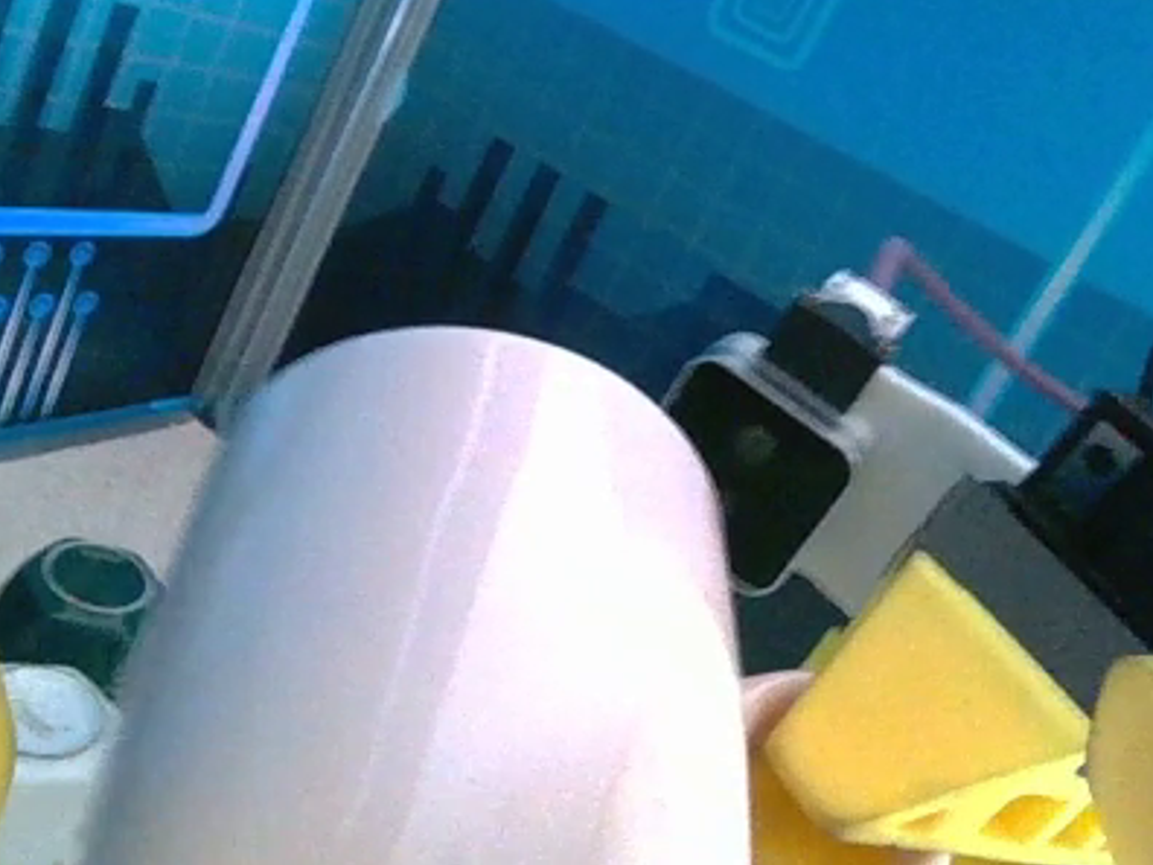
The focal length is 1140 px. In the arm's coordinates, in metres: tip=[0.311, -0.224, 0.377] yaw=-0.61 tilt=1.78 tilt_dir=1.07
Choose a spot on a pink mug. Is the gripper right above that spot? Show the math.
Pink mug: at (444, 680)
Going straight down, the gripper lands at: (476, 838)
Offset right in the image ≈ -0.006 m
Offset up in the image ≈ 0.013 m
Image right, in the arm's axes = (cos(yaw), sin(yaw)) = (cos(-0.61), sin(-0.61)) = (0.820, -0.573)
Image up, in the arm's axes = (-sin(yaw), cos(yaw)) = (0.573, 0.820)
Move = offset right · image right + offset up · image up = -0.006 · (0.820, -0.573) + 0.013 · (0.573, 0.820) = (0.003, 0.014) m
Goal = tip + move = (0.311, -0.224) + (0.003, 0.014) = (0.314, -0.210) m
Length of the move = √(0.003² + 0.014²) = 0.014 m
Lined up (within 0.02 m)? 0.014 < 0.02, so yes
